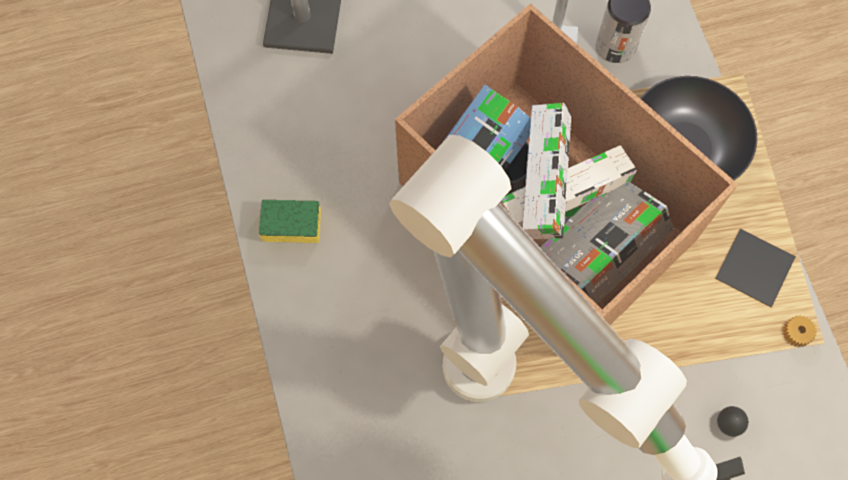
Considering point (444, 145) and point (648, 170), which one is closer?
point (444, 145)

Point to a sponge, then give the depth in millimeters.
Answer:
[290, 221], 1523 millimeters

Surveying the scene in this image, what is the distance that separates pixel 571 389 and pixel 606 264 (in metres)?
0.196

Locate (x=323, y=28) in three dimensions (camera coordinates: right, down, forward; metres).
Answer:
(-0.163, -0.342, 1.654)

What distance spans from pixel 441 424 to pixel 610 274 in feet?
1.049

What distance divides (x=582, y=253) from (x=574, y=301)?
42.0 cm

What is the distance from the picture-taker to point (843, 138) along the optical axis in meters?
2.356

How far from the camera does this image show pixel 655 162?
57.34 inches

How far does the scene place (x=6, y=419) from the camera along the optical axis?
2143mm

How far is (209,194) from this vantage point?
2.312 meters

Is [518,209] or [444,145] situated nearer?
[444,145]

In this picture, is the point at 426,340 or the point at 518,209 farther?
the point at 426,340

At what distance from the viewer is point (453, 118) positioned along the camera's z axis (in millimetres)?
1524

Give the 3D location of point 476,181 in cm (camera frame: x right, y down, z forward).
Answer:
(4.8, -5.4, 94.4)

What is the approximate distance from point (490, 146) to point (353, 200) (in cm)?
27.3

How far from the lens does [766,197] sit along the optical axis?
5.148 feet

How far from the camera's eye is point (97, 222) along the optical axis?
2289 mm

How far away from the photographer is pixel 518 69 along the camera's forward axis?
1582mm
